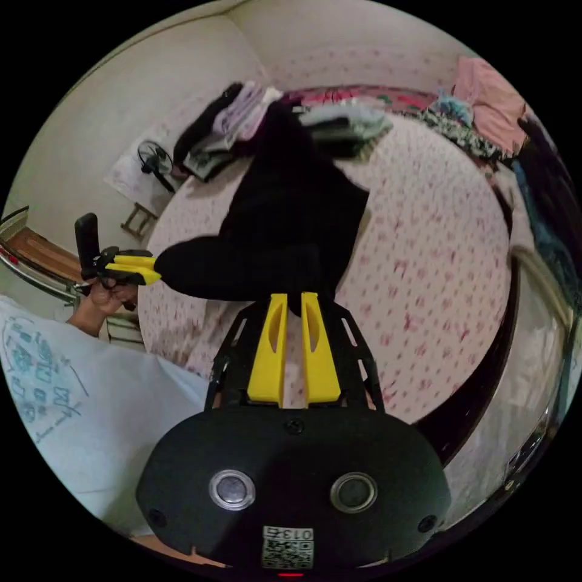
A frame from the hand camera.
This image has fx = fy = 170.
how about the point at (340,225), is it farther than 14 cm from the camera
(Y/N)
Y
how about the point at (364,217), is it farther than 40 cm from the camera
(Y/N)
N
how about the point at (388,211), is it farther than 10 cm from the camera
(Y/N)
Y
